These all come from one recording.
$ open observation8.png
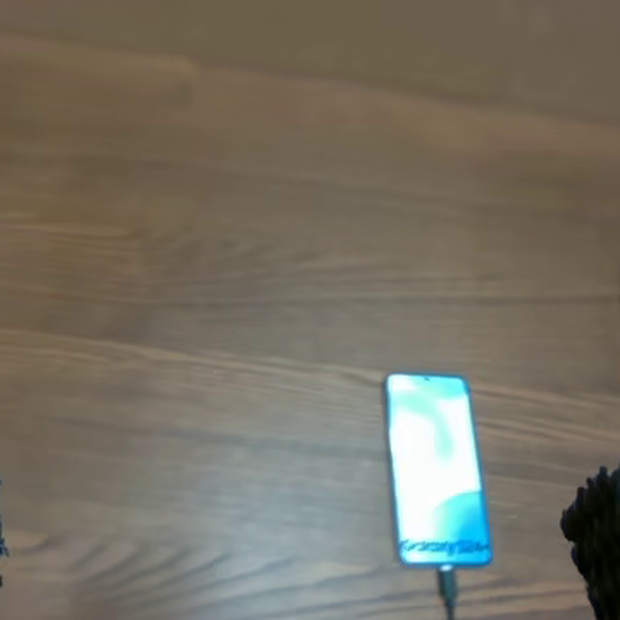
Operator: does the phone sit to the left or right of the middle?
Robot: right
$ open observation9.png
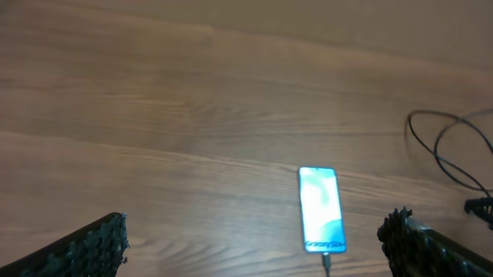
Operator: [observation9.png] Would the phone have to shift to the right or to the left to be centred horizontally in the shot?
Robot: left
